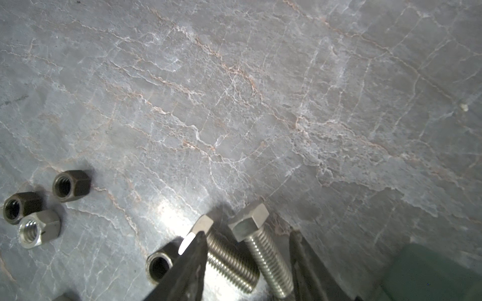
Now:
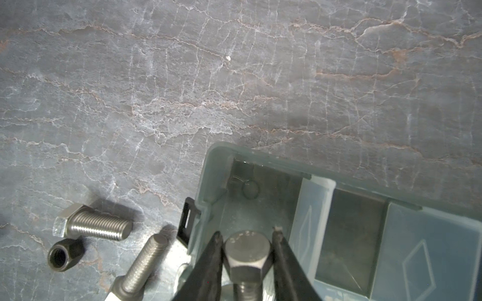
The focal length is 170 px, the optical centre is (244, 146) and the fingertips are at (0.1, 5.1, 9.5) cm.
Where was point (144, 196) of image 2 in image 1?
[279, 240]
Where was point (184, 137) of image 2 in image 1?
[361, 190]
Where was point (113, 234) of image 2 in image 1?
[243, 283]
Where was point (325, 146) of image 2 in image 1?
out of view
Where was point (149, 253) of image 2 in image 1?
out of view
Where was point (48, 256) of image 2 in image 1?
[143, 257]
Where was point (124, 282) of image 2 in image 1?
out of view
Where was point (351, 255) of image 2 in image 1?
out of view
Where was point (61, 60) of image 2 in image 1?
[221, 23]
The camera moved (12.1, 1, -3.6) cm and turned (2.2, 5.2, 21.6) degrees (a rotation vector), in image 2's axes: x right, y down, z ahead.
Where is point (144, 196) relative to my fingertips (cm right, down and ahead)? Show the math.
Same point in image 1: (279, 240)
Lens distortion: small
With the camera's turn undone = (279, 240) rotated by (-2.2, -5.2, -21.6) degrees = (297, 229)
Parallax in x = 297 - 144 = 153 px
Pixels from centre = 297 - 244 = 53 px
Depth = (focal length * move right - pixels from centre * move ahead) / parallax = (170 * 12.1 - 53 * (-3.6)) / 153 = (2057 - (-190.8)) / 153 = 2247.8 / 153 = 14.7 cm
Right of the camera ~ -8.6 cm
Down from the camera ~ 4.1 cm
From the fingertips = (right, down, depth) - fingertips = (-8.6, 4.1, 14.7) - (0.1, 5.1, 9.5) = (-8.7, -1.0, 5.2) cm
Would closing now pinch that exact spot? no
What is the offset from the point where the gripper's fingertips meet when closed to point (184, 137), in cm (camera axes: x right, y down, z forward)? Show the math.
Same point in image 1: (361, 190)
Lens distortion: small
With the camera's turn undone = (361, 190) rotated by (-2.2, -5.2, -21.6) degrees = (349, 153)
Parallax in x = 349 - 184 = 165 px
Pixels from centre = 349 - 244 = 105 px
Depth = (focal length * move right - pixels from centre * move ahead) / parallax = (170 * 12.1 - 105 * (-3.6)) / 165 = (2057 - (-378)) / 165 = 2435 / 165 = 14.8 cm
Right of the camera = (x - centre x) * depth / focal length = (184 - 244) * 14.8 / 170 = -5.2 cm
Down from the camera = (y - centre y) * depth / focal length = (137 - 146) * 14.8 / 170 = -0.8 cm
From the fingertips = (right, down, depth) - fingertips = (-5.2, -0.8, 14.8) - (0.1, 5.1, 9.5) = (-5.3, -5.9, 5.3) cm
Would closing now pinch that exact spot? no
